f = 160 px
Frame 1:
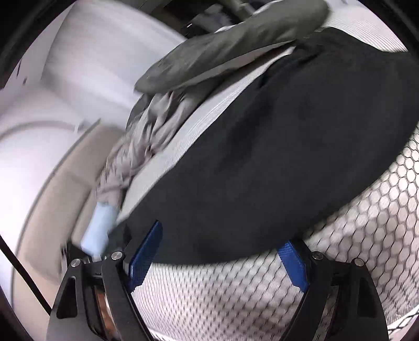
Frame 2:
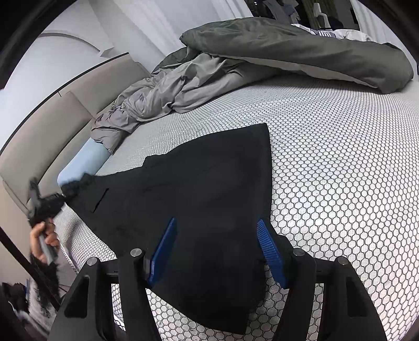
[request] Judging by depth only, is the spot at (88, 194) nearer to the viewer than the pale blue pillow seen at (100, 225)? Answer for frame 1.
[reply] No.
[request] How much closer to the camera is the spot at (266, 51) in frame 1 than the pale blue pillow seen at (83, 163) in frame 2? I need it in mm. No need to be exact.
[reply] 327
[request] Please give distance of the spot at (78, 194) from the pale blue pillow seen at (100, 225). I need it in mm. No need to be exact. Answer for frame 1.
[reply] 511
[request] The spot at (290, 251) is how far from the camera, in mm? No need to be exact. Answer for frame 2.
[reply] 70
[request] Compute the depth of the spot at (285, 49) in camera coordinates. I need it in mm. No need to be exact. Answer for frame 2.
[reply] 299
